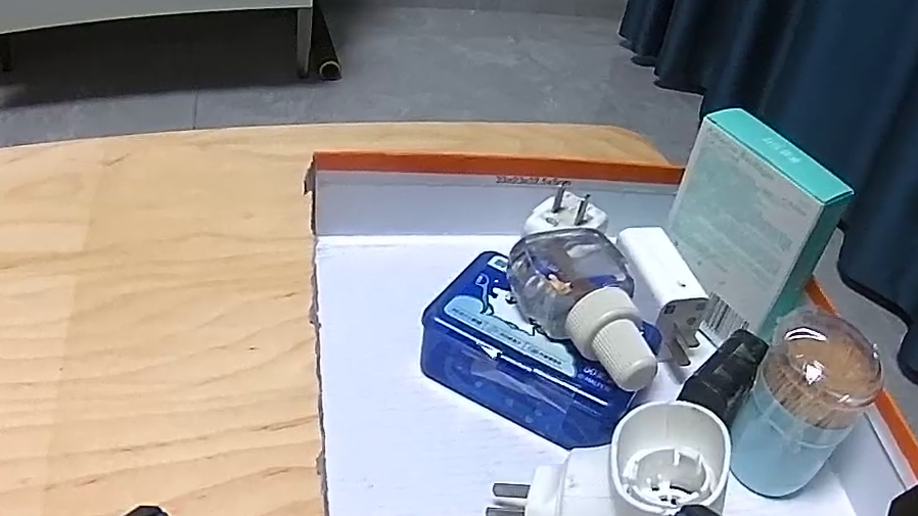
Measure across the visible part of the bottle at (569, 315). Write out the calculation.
Real size ≈ 3.9 cm
Endpoints: (535, 325), (632, 299)
Size in pixels = √((632 − 535)² + (325 − 299)²) = 100 px
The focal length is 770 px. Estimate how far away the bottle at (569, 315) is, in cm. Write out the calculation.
Depth = focal length × real size ÷ size in pixels = 770 × 3.9 ÷ 100 = 30.0 cm
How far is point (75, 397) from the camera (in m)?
0.291
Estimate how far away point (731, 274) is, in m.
0.341
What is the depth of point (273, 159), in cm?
42.1
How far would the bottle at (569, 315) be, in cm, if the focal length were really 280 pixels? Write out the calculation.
Depth = focal length × real size ÷ size in pixels = 280 × 3.9 ÷ 100 = 10.9 cm
